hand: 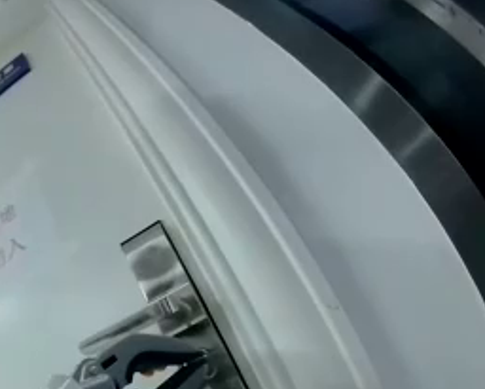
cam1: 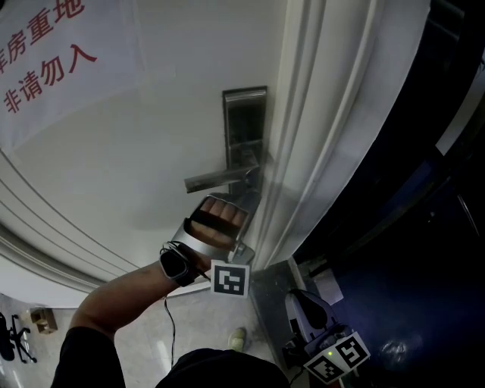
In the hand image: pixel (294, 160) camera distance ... 41 cm.
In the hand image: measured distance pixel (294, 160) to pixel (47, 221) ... 39 cm.
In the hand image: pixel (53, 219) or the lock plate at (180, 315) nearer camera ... The lock plate at (180, 315).
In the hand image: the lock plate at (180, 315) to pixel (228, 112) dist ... 30 cm.
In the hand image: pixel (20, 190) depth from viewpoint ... 45 cm.
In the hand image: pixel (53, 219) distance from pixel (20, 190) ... 12 cm.
